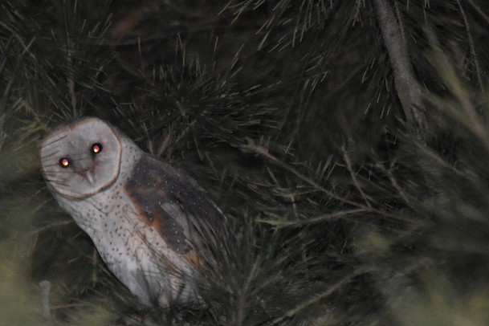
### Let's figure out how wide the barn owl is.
0.12 meters

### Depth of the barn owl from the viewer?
1.54 meters

